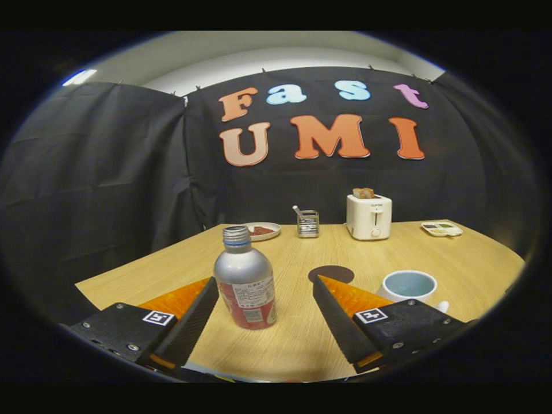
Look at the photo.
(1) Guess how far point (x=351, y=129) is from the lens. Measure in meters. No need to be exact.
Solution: 0.85
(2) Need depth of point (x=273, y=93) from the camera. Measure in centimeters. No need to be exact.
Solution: 95
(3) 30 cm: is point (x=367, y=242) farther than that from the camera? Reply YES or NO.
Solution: YES
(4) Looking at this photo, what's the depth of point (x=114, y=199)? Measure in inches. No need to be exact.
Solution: 29
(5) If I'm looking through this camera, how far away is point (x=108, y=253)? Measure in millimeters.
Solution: 688
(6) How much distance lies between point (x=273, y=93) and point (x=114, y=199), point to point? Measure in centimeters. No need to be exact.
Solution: 116
